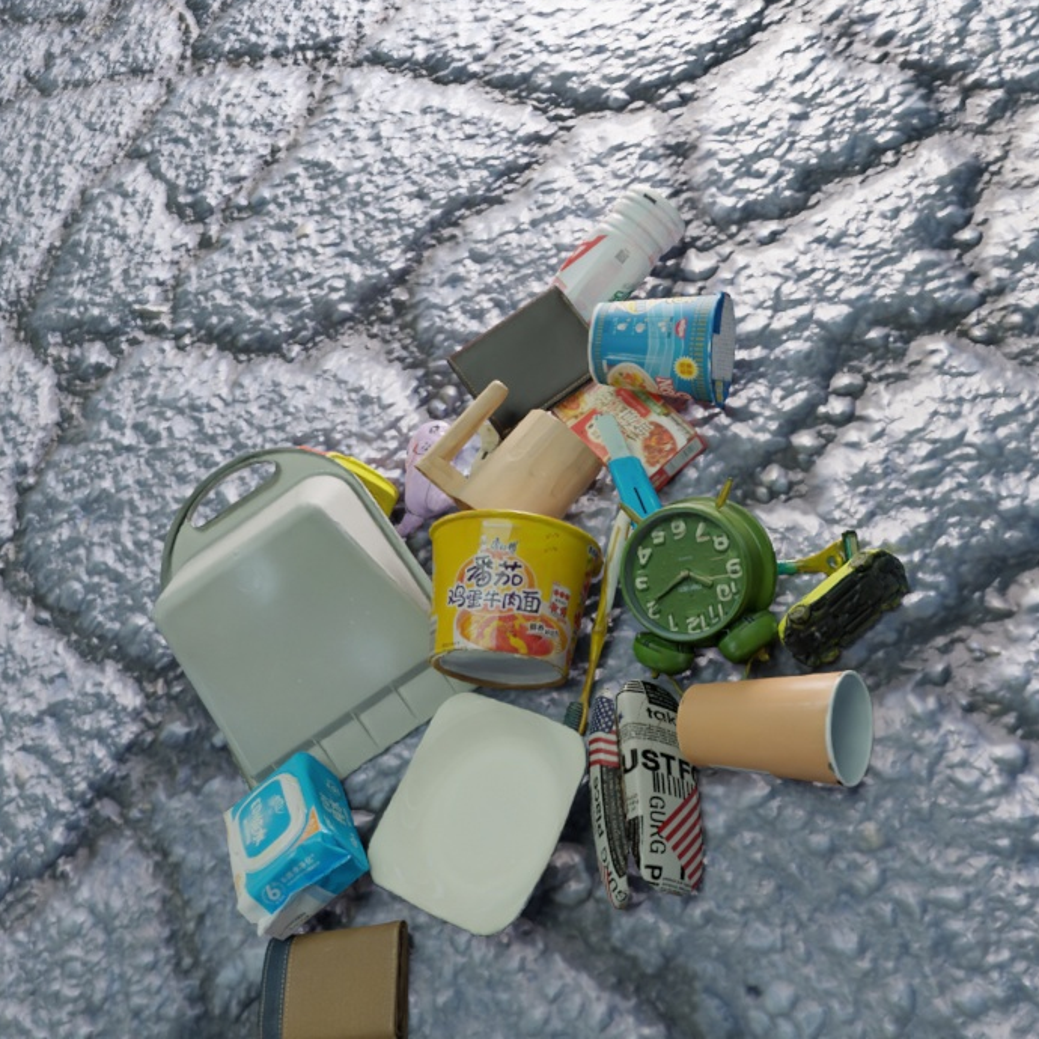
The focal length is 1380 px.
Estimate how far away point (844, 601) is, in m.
0.994
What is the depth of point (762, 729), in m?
0.927
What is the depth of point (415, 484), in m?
1.231
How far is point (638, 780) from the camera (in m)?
0.957
